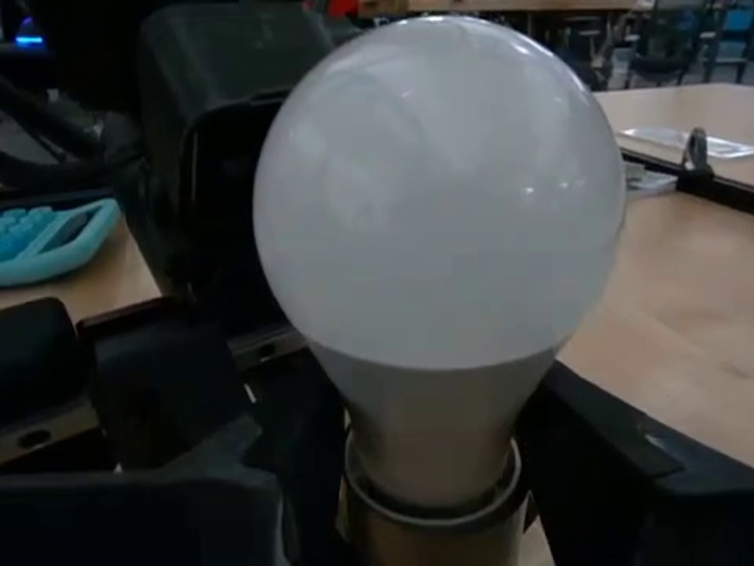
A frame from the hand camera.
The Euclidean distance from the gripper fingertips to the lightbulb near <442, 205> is 6 centimetres.
